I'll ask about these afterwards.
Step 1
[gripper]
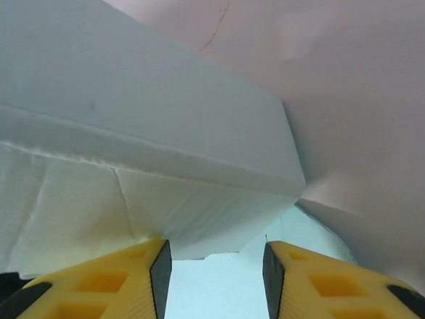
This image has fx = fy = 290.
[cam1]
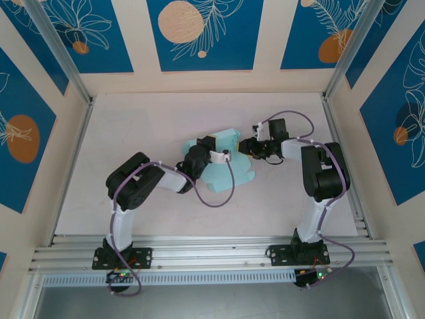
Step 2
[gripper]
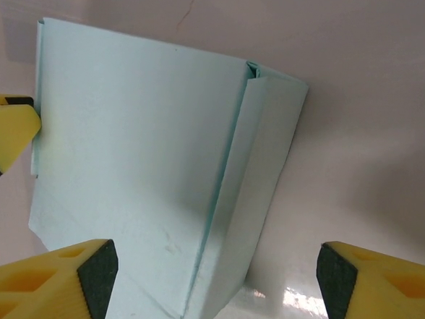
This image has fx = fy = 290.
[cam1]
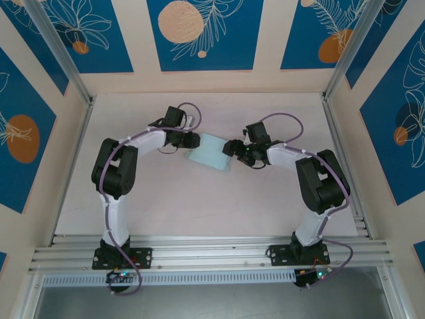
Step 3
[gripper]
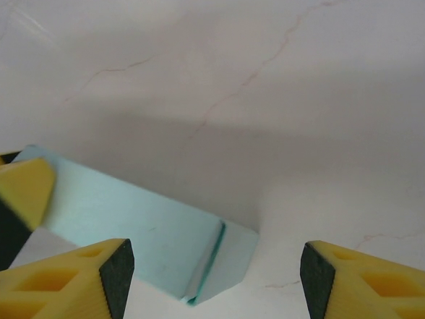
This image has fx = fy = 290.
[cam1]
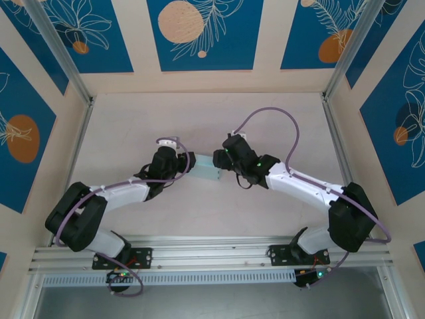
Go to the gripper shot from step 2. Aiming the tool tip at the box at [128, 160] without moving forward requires 4 centimeters to the left and 1 centimeter up.
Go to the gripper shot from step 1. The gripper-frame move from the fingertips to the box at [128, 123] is 2 centimeters to the left, 5 centimeters up and 1 centimeter back.
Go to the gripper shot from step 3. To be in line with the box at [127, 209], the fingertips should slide 5 centimeters to the left.
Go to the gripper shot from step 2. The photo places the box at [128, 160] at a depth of 12 centimeters.
